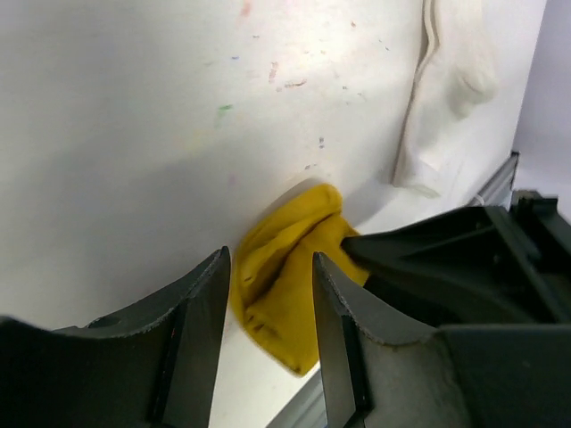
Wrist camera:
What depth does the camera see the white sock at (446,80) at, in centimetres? Depth: 26.8 centimetres.
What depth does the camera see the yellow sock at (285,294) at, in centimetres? Depth: 16.9 centimetres.
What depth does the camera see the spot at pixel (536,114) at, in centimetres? Depth: 53.9 centimetres.
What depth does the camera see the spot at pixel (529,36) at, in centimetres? Depth: 43.3 centimetres.
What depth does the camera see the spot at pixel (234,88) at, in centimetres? Depth: 14.1 centimetres.
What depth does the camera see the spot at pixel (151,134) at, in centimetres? Depth: 12.2 centimetres.
